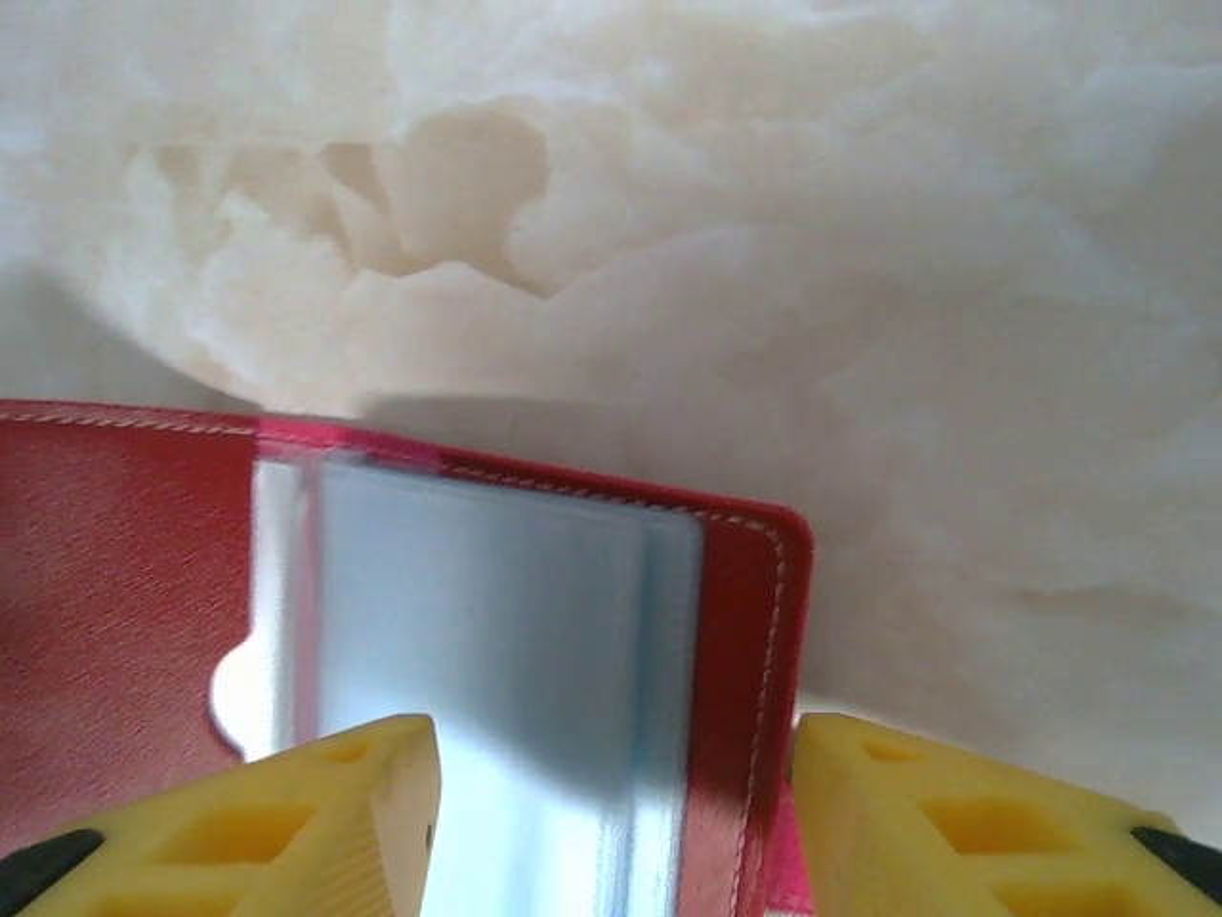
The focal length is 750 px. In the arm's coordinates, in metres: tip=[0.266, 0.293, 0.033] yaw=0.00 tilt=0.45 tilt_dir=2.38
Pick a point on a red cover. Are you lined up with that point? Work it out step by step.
Red cover: at (125, 501)
Spot straight below the gripper: (640, 714)
Offset right in the picture: about -0.097 m
Offset up in the picture: about 0.023 m
Picture right, in the arm's axes = (cos(yaw), sin(yaw)) = (cos(0.00), sin(0.00)) = (1.000, 0.000)
Picture up, in the arm's axes = (-sin(yaw), cos(yaw)) = (0.000, 1.000)
Move = offset right * picture right + offset up * picture up = -0.097 * (1.000, 0.000) + 0.023 * (0.000, 1.000) = (-0.097, 0.023) m
Target = tip + move = (0.266, 0.293) + (-0.097, 0.023) = (0.169, 0.316) m
Distance to move = sqrt((-0.097)^2 + 0.023^2) = 0.100 m
Lined up (within 0.02 m)? 0.100 >= 0.02, so no
